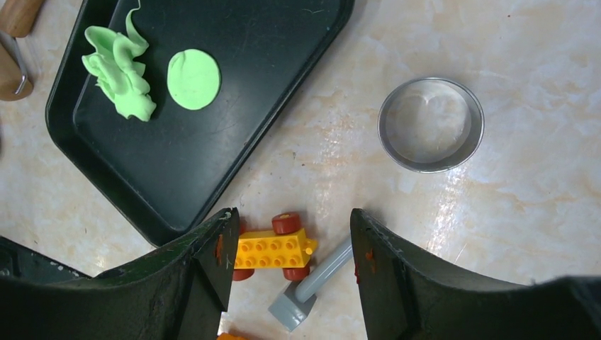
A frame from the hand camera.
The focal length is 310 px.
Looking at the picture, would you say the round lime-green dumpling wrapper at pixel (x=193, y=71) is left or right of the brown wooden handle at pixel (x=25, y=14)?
right
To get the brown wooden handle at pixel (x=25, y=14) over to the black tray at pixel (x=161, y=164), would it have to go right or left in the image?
right
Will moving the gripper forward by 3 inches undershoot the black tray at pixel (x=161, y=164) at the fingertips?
yes
